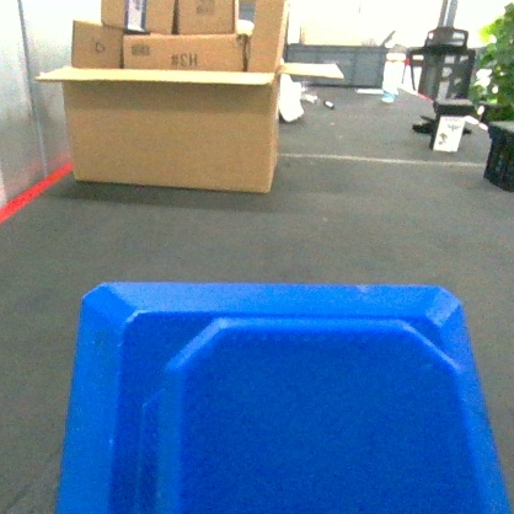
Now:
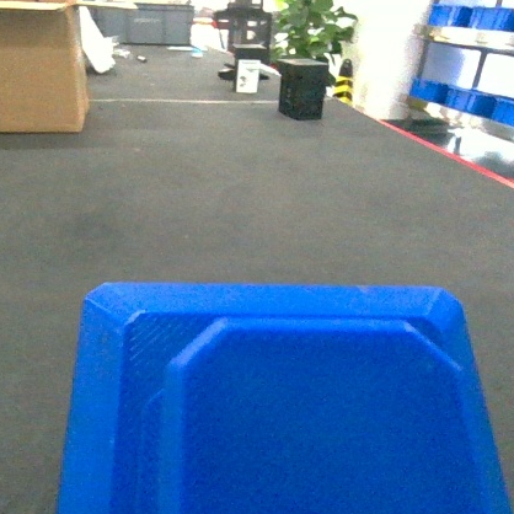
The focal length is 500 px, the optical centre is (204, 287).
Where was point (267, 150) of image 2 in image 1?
[470, 231]
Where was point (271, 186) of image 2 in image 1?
[475, 281]
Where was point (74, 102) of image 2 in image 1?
[266, 165]
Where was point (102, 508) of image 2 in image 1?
on the gripper
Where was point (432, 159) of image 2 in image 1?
out of view
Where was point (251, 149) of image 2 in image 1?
[451, 228]
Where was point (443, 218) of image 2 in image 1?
out of view
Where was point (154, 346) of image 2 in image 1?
moved
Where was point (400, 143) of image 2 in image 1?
out of view
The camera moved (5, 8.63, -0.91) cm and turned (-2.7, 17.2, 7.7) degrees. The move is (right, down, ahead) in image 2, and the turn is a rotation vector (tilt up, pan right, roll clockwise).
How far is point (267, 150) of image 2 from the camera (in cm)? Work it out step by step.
In image 1: (470, 231)
Lens distortion: small
Corrected for the turn = (470, 231) rotated by (2.7, -17.2, -7.7) degrees = (291, 191)
Parallax in y = 191 - 150 = 41 px
Pixels from centre = 191 - 287 = -96 px
Depth = (focal length × move down - pixels from centre × move ahead) / parallax = (500 × 8.63 - (-96) × (-0.91)) / 41 = (4315 - 87.36) / 41 = 4227.64 / 41 = 103.1 cm
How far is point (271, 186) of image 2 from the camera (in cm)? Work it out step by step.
In image 1: (475, 281)
Lens distortion: small
Corrected for the turn = (475, 281) rotated by (2.7, -17.2, -7.7) degrees = (300, 236)
Parallax in y = 236 - 186 = 50 px
Pixels from centre = 236 - 287 = -51 px
Depth = (focal length × move down - pixels from centre × move ahead) / parallax = (500 × 8.63 - (-51) × (-0.91)) / 50 = (4315 - 46.41) / 50 = 4268.59 / 50 = 85.4 cm
